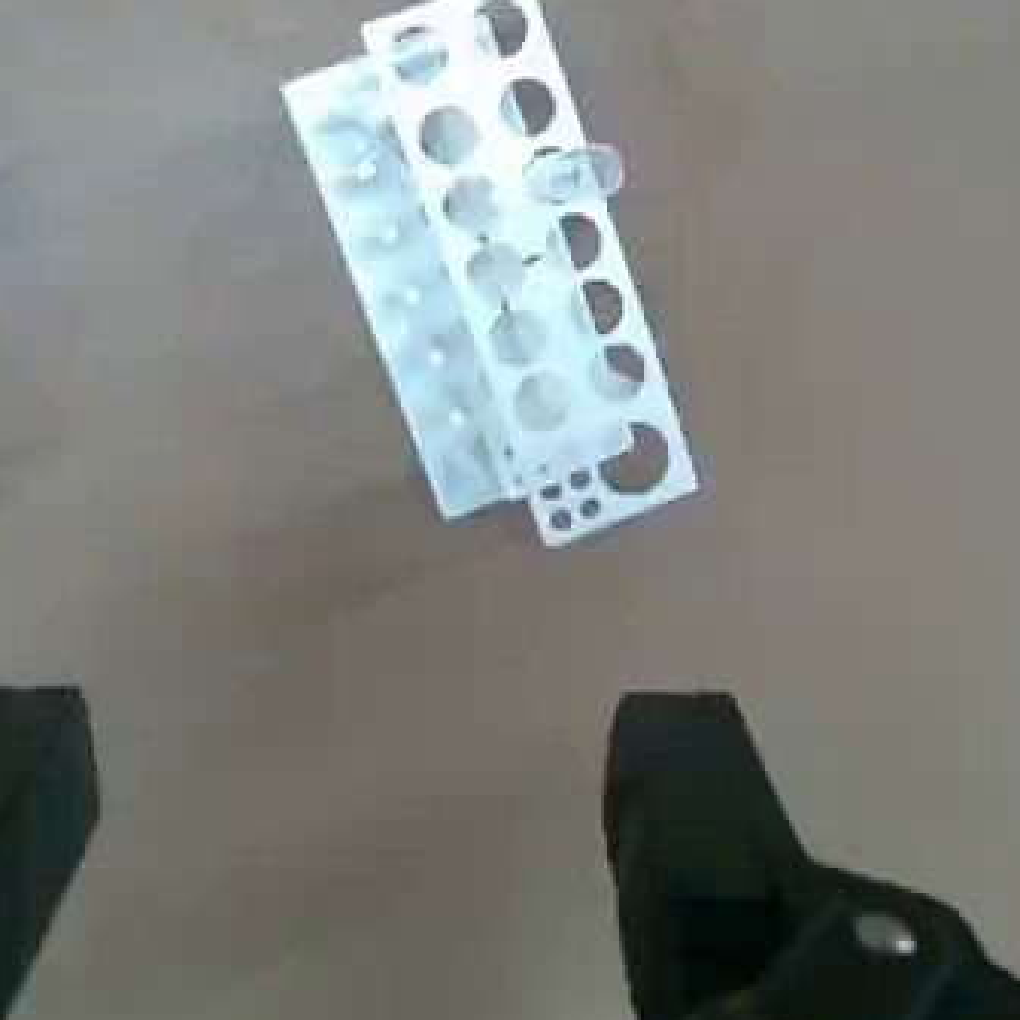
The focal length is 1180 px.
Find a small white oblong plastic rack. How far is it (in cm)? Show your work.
Position in the image: (535, 402)
Edges: (398, 12), (585, 532)
Span in pixels = √((585 - 398)² + (532 - 12)²) = 553 px
Real span ≈ 21.9 cm
Depth = focal length × real span / span in pixels = 1180 × 21.9 / 553 = 46.7 cm
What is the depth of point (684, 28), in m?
0.566
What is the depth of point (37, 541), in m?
0.536
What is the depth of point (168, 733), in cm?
55.2
